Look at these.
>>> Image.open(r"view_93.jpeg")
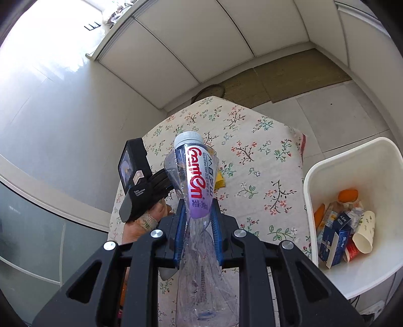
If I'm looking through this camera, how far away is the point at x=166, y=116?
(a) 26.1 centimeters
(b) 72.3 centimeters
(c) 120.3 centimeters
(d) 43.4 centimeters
c

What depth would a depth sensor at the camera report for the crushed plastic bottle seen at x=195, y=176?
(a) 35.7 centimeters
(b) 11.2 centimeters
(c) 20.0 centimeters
b

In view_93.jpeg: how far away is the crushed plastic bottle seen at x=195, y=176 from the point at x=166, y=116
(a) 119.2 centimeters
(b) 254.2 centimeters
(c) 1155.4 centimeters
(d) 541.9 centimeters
a

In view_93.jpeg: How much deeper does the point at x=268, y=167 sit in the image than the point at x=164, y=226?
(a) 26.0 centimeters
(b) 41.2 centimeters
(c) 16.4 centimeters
c

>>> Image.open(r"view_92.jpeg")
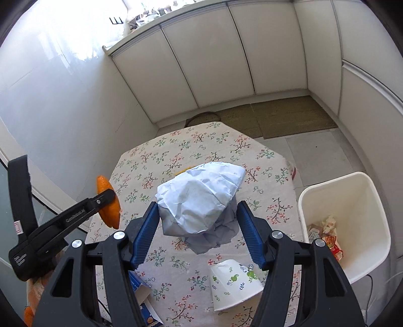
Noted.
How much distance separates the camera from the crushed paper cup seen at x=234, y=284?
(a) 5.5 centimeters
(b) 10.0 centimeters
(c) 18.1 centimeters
c

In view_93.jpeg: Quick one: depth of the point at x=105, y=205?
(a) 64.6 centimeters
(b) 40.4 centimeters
a

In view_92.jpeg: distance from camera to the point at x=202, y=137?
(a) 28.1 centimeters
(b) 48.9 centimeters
b

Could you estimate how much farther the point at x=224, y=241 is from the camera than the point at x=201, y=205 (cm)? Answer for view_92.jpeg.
2.1 centimeters.

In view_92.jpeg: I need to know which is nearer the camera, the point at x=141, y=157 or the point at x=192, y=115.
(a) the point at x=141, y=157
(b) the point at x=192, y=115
a

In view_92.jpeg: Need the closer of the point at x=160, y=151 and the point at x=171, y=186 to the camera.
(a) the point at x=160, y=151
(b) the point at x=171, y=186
b

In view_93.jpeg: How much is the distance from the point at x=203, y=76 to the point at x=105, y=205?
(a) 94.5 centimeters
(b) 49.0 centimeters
a

